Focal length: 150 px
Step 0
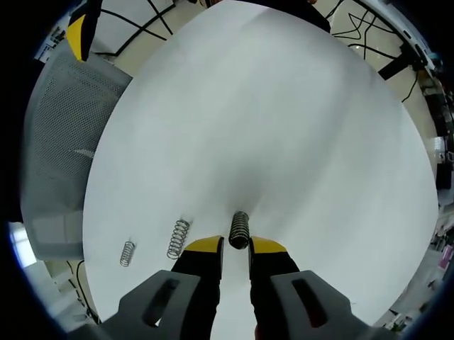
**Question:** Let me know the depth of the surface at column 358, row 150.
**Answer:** 146 mm

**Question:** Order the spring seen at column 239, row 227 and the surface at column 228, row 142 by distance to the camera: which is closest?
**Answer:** the spring seen at column 239, row 227

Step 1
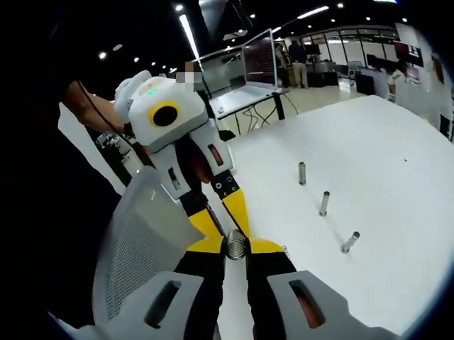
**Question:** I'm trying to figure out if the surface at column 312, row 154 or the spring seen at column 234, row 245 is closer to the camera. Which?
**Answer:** the spring seen at column 234, row 245

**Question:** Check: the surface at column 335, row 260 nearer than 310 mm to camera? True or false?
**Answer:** true

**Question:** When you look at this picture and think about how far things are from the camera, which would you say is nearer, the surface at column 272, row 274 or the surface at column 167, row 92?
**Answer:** the surface at column 272, row 274

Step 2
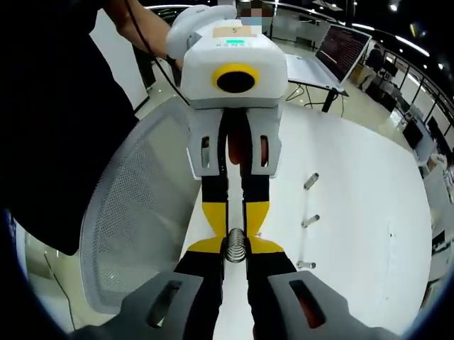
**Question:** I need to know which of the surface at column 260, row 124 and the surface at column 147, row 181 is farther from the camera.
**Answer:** the surface at column 147, row 181

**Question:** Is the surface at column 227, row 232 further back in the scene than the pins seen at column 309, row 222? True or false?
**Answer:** false

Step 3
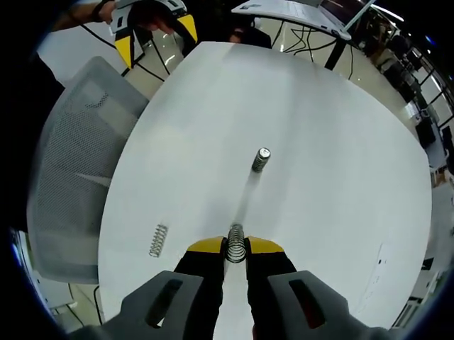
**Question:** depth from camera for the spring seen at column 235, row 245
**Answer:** 108 mm

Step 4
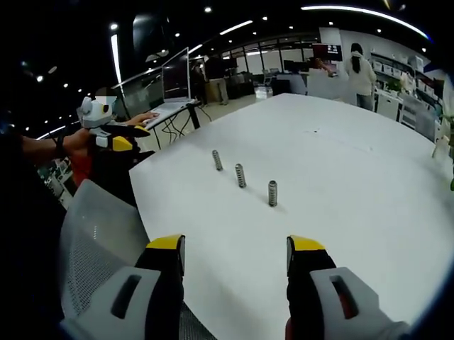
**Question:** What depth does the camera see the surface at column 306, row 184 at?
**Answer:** 293 mm

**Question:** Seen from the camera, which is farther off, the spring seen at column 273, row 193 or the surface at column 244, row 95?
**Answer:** the surface at column 244, row 95

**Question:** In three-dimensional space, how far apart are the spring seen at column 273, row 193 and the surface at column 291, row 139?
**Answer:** 271 mm

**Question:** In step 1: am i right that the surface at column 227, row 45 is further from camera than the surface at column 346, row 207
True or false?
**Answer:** true

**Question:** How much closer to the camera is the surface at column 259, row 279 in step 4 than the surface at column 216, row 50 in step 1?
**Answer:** 4020 mm

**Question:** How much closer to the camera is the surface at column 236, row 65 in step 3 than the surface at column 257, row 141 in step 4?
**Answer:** 200 mm

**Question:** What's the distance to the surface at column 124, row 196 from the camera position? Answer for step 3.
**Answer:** 202 mm

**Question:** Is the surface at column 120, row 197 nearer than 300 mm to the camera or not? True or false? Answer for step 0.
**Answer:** true

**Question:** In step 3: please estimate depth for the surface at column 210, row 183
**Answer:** 208 mm

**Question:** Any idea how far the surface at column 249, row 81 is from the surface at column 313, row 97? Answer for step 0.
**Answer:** 82 mm

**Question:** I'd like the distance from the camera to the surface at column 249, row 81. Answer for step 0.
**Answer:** 152 mm

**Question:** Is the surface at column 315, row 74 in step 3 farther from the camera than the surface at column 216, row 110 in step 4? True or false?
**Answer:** false

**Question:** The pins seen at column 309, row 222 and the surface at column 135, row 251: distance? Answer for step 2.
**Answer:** 345 mm

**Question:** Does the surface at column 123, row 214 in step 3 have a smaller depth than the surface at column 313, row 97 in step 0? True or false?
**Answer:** false

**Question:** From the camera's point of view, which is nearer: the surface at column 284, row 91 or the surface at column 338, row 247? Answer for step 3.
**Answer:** the surface at column 338, row 247

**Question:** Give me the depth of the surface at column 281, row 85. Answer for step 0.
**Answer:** 150 mm

